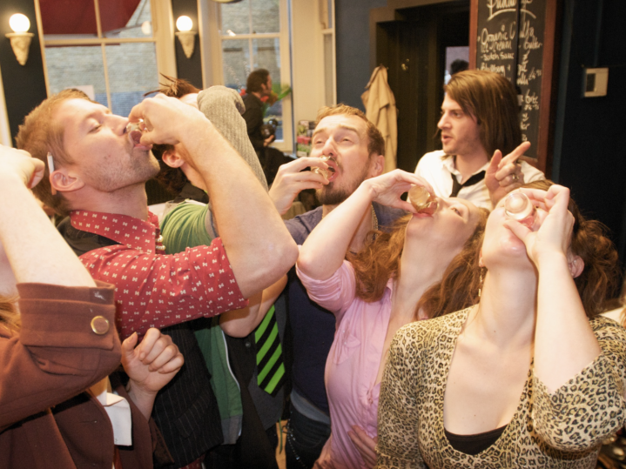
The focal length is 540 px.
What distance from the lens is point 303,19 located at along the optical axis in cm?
624

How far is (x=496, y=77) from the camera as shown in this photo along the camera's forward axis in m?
2.73

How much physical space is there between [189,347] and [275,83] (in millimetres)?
5458

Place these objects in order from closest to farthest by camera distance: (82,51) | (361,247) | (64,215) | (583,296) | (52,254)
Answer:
(52,254) → (583,296) → (64,215) → (361,247) → (82,51)

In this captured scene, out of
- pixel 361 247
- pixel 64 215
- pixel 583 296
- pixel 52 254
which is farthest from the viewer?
pixel 361 247

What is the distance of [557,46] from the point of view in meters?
3.12

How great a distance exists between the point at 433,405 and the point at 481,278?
1.11 feet

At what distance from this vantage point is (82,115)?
1.31 metres

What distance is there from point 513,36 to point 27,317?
3.33m

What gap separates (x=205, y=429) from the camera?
4.79ft

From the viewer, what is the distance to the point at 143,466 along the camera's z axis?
47.8 inches

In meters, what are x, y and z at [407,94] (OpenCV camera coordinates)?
(0.89, -1.32, 5.09)

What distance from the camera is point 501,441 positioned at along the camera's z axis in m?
1.14

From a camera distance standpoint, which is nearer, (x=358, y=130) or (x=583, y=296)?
(x=583, y=296)

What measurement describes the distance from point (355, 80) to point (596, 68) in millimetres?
2694

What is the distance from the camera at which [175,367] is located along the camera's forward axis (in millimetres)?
1194

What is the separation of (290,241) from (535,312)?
1.85ft

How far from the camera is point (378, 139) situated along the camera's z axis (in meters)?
2.13

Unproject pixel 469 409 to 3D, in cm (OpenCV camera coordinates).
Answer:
(34, 39, 120)

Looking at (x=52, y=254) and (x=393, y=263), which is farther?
(x=393, y=263)

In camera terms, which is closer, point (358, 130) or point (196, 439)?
point (196, 439)

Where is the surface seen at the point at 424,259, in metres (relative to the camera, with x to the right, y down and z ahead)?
(0.31, 0.07, 1.53)

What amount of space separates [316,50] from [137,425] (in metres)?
5.75
